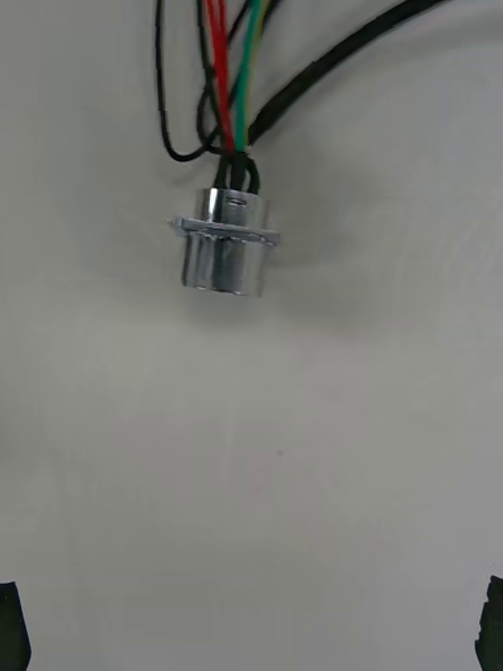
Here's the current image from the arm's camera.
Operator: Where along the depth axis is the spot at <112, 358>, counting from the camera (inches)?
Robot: 8.3 inches.
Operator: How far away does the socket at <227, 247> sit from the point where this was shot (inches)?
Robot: 6.2 inches.
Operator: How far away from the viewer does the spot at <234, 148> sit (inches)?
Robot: 6.4 inches.
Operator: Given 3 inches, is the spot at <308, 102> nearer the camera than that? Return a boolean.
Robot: False
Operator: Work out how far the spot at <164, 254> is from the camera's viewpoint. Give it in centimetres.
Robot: 18.7 centimetres.
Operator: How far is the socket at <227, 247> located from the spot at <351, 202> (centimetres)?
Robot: 4.1 centimetres.
